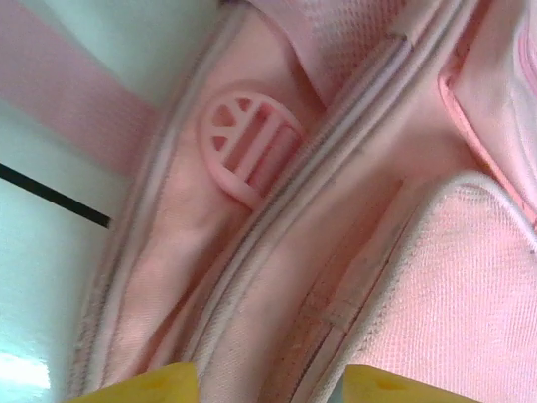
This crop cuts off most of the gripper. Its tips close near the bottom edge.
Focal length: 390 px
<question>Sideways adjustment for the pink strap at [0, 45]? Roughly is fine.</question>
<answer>Approximately 7 centimetres to the left.</answer>
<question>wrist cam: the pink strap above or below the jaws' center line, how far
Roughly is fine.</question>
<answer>Move 7 centimetres up.</answer>
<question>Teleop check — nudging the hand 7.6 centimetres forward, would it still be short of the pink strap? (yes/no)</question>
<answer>no</answer>
